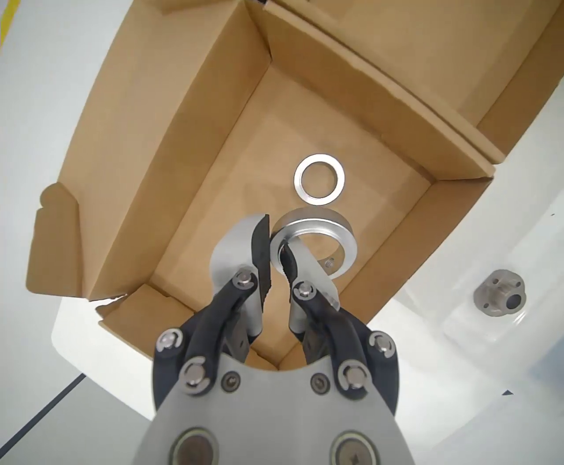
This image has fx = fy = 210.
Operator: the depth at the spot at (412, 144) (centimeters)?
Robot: around 17.8 centimeters
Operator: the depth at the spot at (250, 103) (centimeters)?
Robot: around 21.0 centimeters
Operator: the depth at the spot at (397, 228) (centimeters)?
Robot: around 21.9 centimeters
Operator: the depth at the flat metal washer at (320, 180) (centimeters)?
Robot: around 21.8 centimeters
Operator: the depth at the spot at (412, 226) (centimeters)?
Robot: around 20.1 centimeters
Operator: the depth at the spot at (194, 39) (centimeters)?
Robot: around 16.1 centimeters
